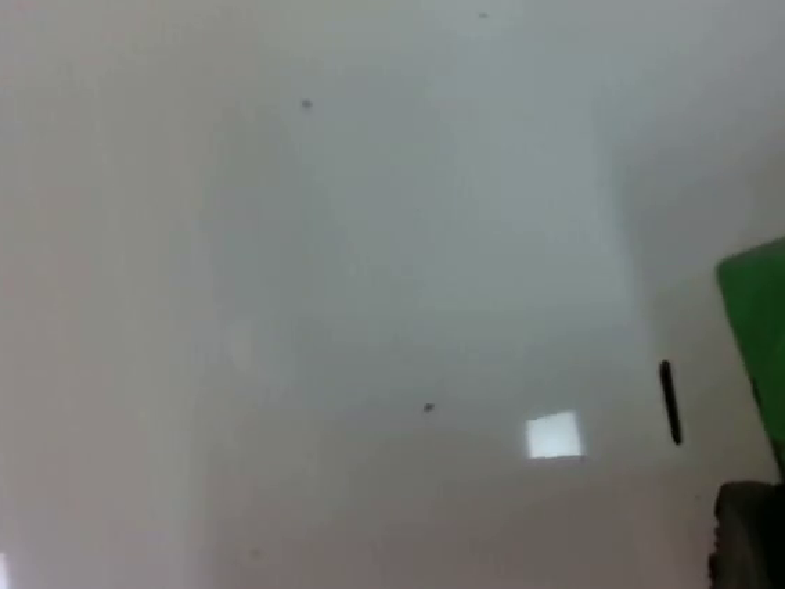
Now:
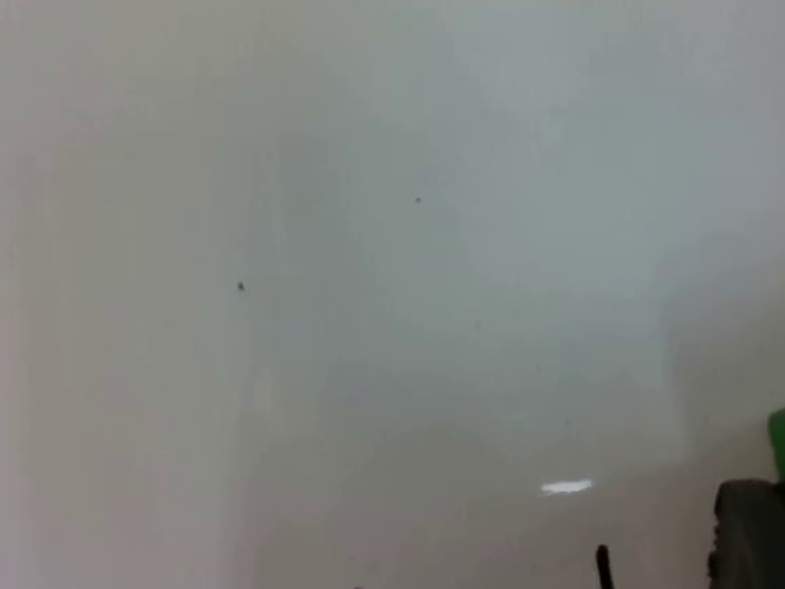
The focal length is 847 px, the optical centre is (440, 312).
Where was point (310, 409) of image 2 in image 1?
[369, 243]
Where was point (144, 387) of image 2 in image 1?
[204, 221]
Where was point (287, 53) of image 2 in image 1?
out of view
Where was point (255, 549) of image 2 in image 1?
[322, 379]
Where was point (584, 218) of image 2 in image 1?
[632, 50]
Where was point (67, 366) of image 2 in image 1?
[125, 200]
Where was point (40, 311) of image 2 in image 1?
[94, 143]
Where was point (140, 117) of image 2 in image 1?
out of view
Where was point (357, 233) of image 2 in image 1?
[408, 66]
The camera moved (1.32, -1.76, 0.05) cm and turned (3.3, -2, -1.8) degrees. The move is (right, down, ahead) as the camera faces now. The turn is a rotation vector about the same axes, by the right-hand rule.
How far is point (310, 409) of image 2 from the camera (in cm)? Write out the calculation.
In image 1: (369, 243)
Lens distortion: small
Corrected for the turn = (369, 243) rotated by (-3.3, 2, 1.8) degrees = (400, 290)
Disparity in y = 290 - 409 = -119 px
Pixels from centre = 290 - 312 = -22 px
Depth = (focal length · move down - pixels from centre · move ahead) / disparity = (847 · (-1.76) - (-22) · 0.05) / (-119) = (-1490.72 - (-1.1)) / (-119) = -1489.62 / (-119) = 12.5 cm
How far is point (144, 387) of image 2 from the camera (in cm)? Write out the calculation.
In image 1: (204, 221)
Lens distortion: small
Corrected for the turn = (204, 221) rotated by (-3.3, 2, 1.8) degrees = (239, 264)
Disparity in y = 264 - 387 = -123 px
Pixels from centre = 264 - 312 = -48 px
Depth = (focal length · move down - pixels from centre · move ahead) / disparity = (847 · (-1.76) - (-48) · 0.05) / (-123) = (-1490.72 - (-2.4)) / (-123) = -1488.32 / (-123) = 12.1 cm
